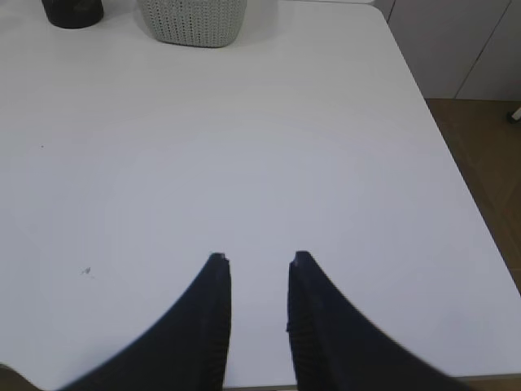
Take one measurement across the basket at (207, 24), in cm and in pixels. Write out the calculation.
Physical size: about 13.0 cm
Opposite edges: (146, 23), (241, 23)
Size in pixels = 241 - 146 = 95 px
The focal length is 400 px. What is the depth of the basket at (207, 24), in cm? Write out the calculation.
Distance = focal length * physical size / size in pixels = 400 * 13.0 / 95 = 54.7 cm
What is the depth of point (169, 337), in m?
0.075
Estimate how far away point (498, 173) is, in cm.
140.3
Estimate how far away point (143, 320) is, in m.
0.326
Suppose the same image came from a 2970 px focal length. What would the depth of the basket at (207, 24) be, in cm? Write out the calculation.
Distance = focal length * physical size / size in pixels = 2970 * 13.0 / 95 = 406.4 cm
